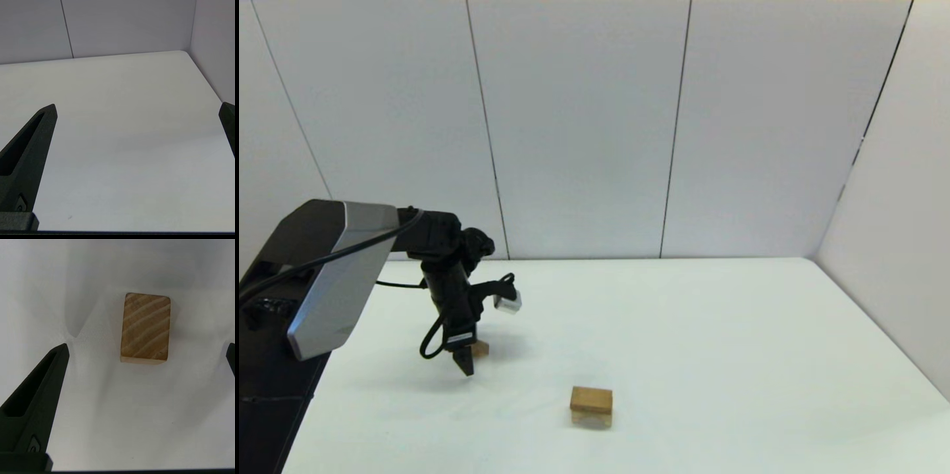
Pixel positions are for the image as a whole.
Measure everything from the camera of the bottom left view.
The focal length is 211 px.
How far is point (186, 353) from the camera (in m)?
0.141
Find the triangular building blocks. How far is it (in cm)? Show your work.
Location: (145, 328)
Edge pixels: (122, 327), (169, 330)
Size in the image = √((169 - 122)² + (330 - 327)²) = 47 px
Physical size ≈ 2.5 cm
Distance = focal length × physical size / size in the image = 211 × 2.5 / 47 = 11.2 cm
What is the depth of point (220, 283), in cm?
11.1
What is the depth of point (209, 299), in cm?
11.7
